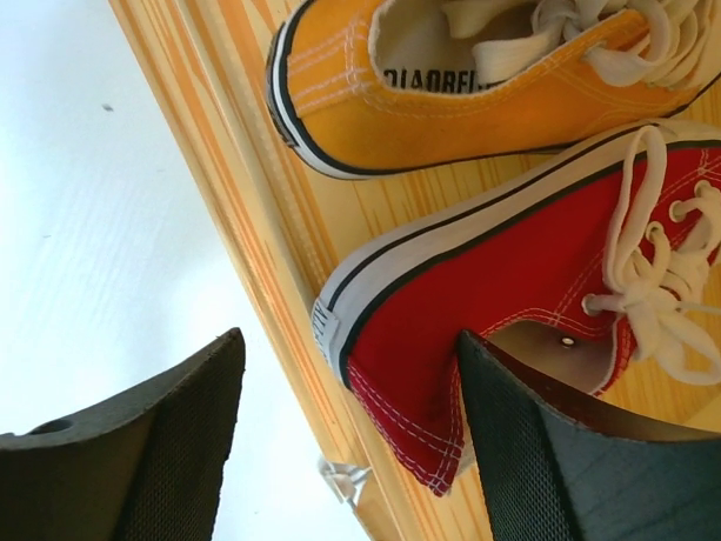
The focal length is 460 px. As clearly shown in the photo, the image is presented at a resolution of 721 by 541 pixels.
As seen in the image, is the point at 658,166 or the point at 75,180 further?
the point at 75,180

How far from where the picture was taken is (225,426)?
0.12 meters

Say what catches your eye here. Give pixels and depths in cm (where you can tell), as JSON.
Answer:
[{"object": "red shoe", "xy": [475, 286], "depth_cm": 14.5}, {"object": "wooden shelf", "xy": [234, 167]}, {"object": "orange shoe", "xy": [452, 102]}]

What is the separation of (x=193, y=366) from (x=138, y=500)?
0.04m

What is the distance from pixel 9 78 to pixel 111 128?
0.06 m

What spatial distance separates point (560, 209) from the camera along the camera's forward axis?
0.15 meters

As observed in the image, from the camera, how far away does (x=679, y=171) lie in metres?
0.17

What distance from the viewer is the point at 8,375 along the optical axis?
27.8cm

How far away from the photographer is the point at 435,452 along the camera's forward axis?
0.14 meters

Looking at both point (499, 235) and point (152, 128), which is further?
point (152, 128)

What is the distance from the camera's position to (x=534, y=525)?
0.09 metres

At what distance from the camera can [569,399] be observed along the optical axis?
0.09 metres

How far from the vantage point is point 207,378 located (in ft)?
0.35

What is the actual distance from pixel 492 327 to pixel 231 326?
9.02 inches

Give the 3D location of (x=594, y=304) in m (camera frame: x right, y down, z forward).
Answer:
(0.083, 0.012, 0.164)

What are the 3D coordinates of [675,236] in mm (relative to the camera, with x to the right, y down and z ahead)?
(118, -13, 172)

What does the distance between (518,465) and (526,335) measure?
8.7 centimetres
